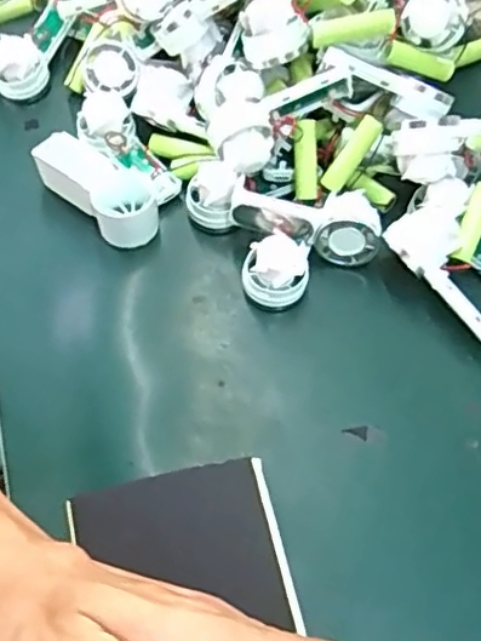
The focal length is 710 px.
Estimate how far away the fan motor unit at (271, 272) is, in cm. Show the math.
Endpoints: (276, 232), (275, 311)
Real size ≈ 4.8 cm
Size in pixels = sqrt((276 - 275)^2 + (311 - 232)^2) = 79 px
Distance = focal length * real size / size in pixels = 710 * 4.8 / 79 = 43.1 cm
